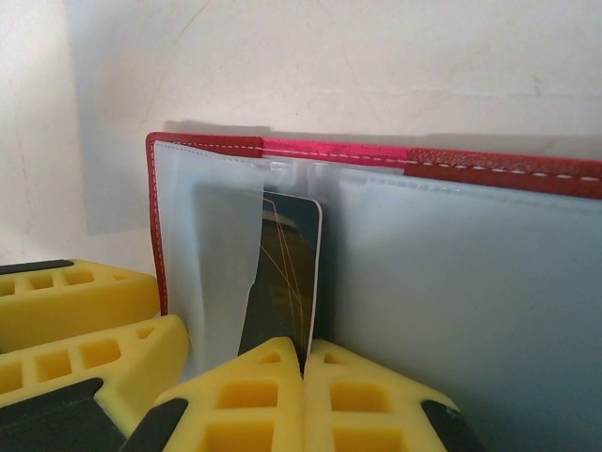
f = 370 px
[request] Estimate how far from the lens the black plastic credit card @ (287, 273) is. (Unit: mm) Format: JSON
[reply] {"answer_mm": 92}
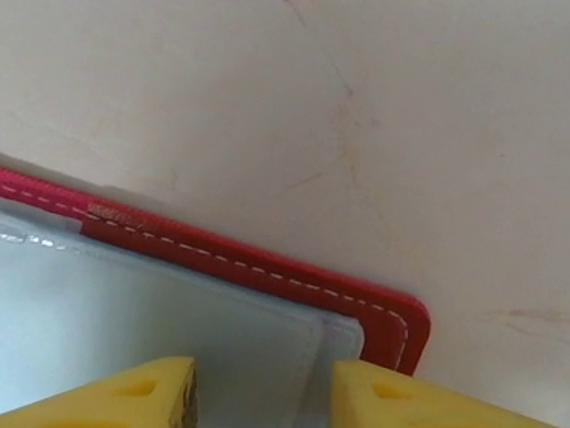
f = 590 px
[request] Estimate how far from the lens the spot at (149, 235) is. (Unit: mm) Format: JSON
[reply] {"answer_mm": 95}
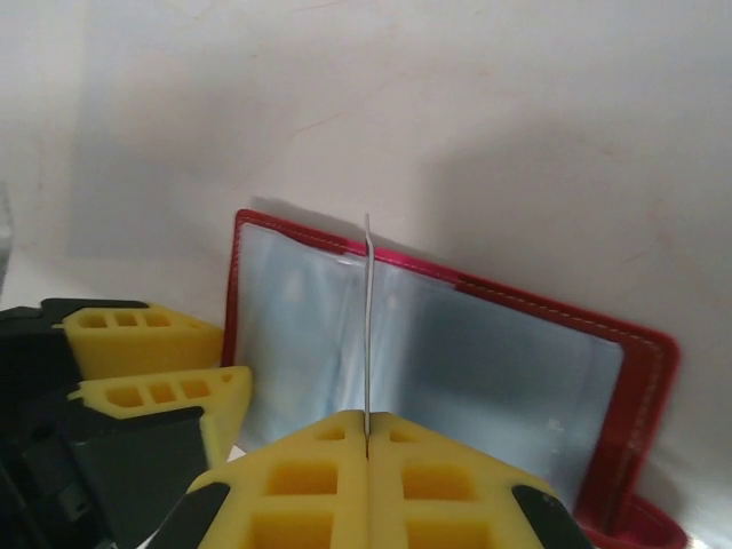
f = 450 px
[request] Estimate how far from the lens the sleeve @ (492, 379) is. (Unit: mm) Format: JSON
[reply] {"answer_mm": 132}
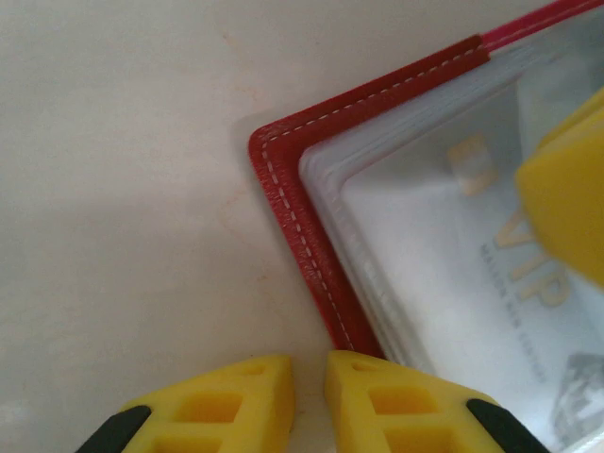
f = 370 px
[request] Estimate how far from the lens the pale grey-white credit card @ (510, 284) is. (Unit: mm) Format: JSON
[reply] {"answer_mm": 85}
